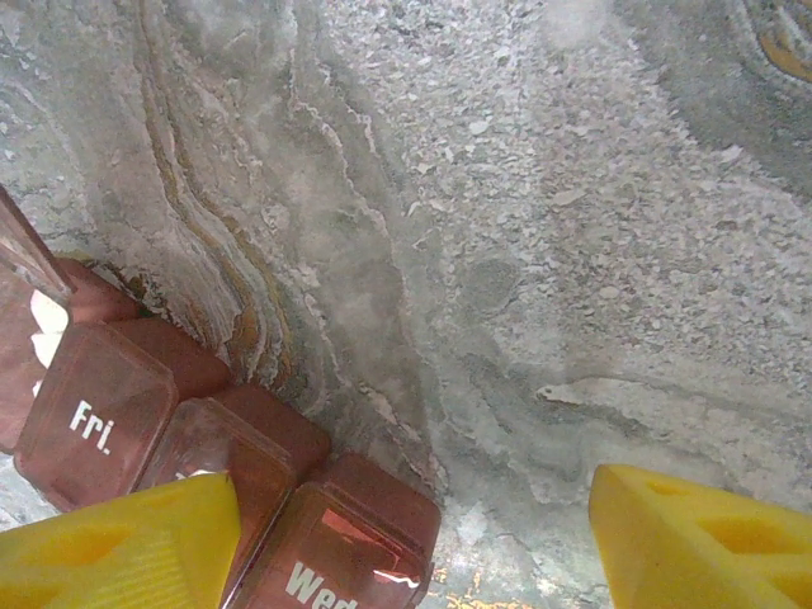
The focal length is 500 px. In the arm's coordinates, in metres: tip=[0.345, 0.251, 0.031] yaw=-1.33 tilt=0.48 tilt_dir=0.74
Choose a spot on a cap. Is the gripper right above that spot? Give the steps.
Cap: pixel (350, 542)
Spot straight below the gripper: (414, 490)
Error right in the image: about -0.009 m
Error up in the image: about -0.006 m
Image right, in the arm's axes = (cos(yaw), sin(yaw)) = (cos(-1.33), sin(-1.33)) = (0.238, -0.971)
Image up, in the arm's axes = (-sin(yaw), cos(yaw)) = (0.971, 0.238)
Move = error right * image right + error up * image up = -0.009 * (0.238, -0.971) + (-0.006) * (0.971, 0.238) = (-0.008, 0.007) m
New position = tip + move = (0.345, 0.251) + (-0.008, 0.007) = (0.337, 0.258) m
Length of the move = sqrt((-0.008)^2 + 0.007^2) = 0.011 m
Lined up (within 0.02 m)? 0.011 < 0.02, so yes
